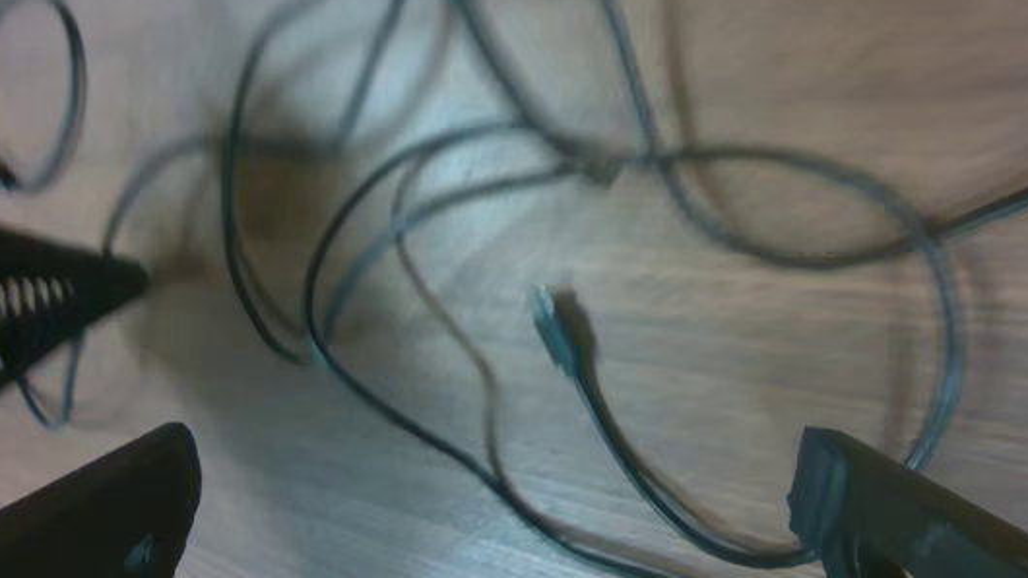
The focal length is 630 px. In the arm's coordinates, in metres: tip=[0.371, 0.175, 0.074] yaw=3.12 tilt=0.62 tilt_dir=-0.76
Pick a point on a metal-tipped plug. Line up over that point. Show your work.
Metal-tipped plug: pixel (561, 319)
Where the gripper would land: (655, 350)
Gap right in the image ~ -0.028 m
Gap up in the image ~ 0.006 m
Image right, in the arm's axes = (cos(yaw), sin(yaw)) = (cos(3.12), sin(3.12)) = (-1.000, 0.022)
Image up, in the arm's axes = (-sin(yaw), cos(yaw)) = (-0.022, -1.000)
Move = gap right * image right + gap up * image up = -0.028 * (-1.000, 0.022) + 0.006 * (-0.022, -1.000) = (0.028, -0.007) m
Goal = tip + move = (0.371, 0.175) + (0.028, -0.007) = (0.399, 0.168) m
Length of the move = sqrt(0.028**2 + (-0.007)**2) = 0.029 m
Lined up to begin with (within 0.02 m)? 0.029 >= 0.02, so no
